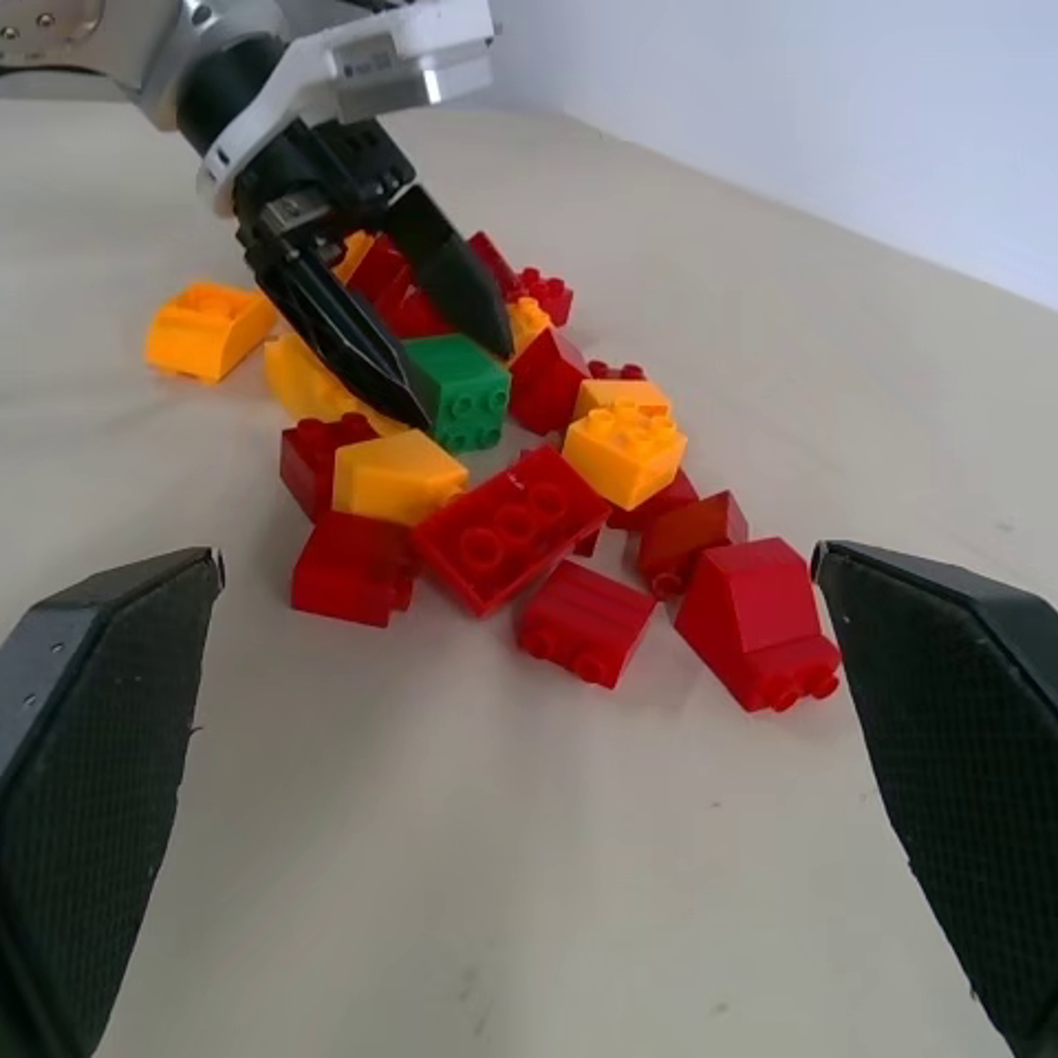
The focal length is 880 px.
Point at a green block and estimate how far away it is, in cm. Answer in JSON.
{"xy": [457, 393], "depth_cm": 31.0}
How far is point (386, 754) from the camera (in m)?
0.213
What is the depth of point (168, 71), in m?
0.286
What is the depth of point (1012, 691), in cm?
6.8
